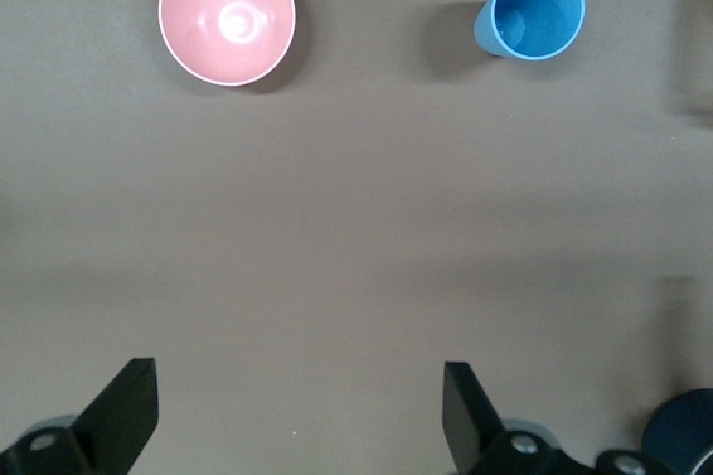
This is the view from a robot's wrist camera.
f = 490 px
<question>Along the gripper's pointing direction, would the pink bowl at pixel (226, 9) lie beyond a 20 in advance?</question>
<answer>no</answer>
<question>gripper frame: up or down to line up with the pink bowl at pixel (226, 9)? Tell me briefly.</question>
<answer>Move the gripper up.</answer>
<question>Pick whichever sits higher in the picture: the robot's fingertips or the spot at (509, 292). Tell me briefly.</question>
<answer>In the picture, the spot at (509, 292) appears higher than the robot's fingertips.</answer>
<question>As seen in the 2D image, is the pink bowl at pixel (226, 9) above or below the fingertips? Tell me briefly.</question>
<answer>In the 2D image, the pink bowl at pixel (226, 9) is above the fingertips.</answer>
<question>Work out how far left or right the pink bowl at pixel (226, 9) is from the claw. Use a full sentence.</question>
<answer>The left/right gap between the gripper fingers and the pink bowl at pixel (226, 9) measures 4.1 in left.</answer>
